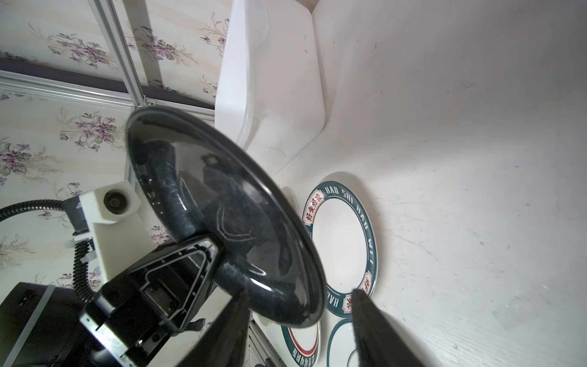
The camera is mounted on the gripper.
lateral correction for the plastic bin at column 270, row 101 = left
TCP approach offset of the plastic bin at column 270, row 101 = 0.241 metres
